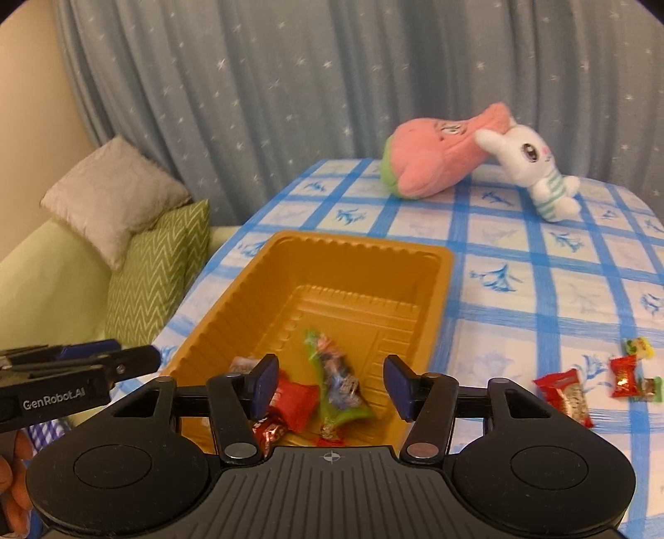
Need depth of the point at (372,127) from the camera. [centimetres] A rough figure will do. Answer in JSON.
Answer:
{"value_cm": 68}
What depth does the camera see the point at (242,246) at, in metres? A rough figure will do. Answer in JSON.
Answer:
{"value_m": 0.49}
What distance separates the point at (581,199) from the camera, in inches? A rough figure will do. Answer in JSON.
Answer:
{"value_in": 17}
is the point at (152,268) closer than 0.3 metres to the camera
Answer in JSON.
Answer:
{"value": false}
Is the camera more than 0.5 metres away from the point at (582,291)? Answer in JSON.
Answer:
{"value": false}
